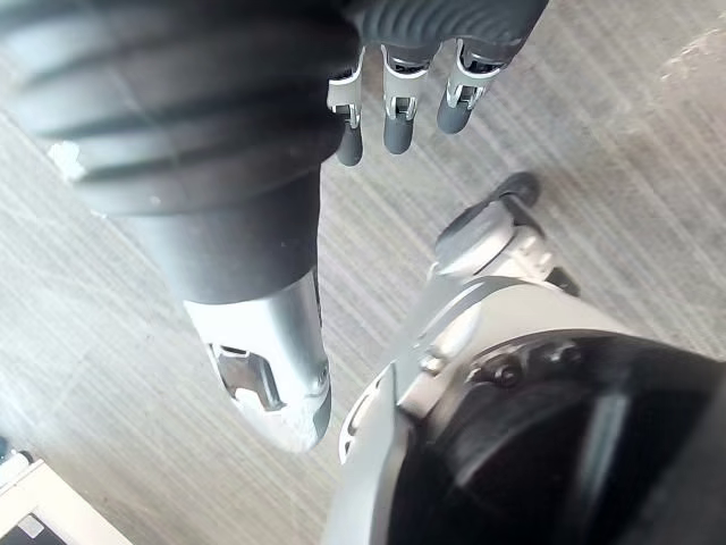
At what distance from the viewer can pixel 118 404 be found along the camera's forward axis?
38.24 inches

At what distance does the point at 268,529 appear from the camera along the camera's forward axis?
93.7cm

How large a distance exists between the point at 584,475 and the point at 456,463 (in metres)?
0.05

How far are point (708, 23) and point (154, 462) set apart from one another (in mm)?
1477

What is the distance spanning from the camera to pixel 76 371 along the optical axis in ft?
3.24

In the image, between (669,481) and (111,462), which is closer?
(669,481)

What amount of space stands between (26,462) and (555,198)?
177.4cm

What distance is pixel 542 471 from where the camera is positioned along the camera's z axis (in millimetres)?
130

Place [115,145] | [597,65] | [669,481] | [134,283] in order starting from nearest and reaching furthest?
[115,145], [669,481], [597,65], [134,283]

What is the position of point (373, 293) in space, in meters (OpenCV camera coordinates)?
(0.038, 0.016, 0.658)

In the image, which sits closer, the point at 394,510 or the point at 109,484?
the point at 394,510

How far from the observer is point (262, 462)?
874mm

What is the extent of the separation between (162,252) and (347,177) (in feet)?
1.77

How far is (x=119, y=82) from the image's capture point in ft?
0.17

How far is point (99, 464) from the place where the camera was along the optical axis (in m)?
1.08

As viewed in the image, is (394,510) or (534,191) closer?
(394,510)

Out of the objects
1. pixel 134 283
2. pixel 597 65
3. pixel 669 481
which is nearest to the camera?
pixel 669 481

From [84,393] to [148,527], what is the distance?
0.49m

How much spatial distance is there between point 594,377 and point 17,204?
123.7 cm

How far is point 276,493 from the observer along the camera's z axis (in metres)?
0.89

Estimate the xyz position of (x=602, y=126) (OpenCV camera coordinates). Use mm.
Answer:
(361, -229, 496)

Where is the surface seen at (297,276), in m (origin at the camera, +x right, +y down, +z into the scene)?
(-0.020, -0.003, 0.121)

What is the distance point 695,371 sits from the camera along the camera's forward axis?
12.9cm
